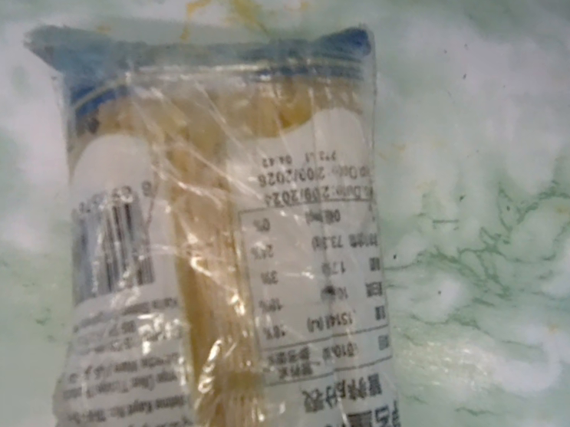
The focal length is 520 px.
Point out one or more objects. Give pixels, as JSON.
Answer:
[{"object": "labelled clear pack", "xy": [232, 389]}]

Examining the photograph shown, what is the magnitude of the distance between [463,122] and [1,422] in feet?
0.487

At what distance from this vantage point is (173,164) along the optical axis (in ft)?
0.367

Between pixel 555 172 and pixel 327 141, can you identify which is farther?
pixel 555 172

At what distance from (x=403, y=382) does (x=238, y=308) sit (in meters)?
0.060

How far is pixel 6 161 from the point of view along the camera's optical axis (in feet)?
0.463

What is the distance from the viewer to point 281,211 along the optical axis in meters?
0.112

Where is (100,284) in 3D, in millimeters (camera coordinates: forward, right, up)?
(109, -39, -14)

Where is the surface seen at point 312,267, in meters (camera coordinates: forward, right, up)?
(0.111, 0.006, -0.011)

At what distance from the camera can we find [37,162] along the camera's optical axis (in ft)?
0.465

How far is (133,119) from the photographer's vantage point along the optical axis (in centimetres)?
11.4

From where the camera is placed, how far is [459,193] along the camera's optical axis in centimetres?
14.9

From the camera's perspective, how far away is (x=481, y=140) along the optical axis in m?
0.152

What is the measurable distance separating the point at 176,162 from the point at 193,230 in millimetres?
14

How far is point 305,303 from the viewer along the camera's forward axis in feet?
0.358

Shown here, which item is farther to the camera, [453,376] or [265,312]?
[453,376]

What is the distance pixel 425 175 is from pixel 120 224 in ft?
0.280
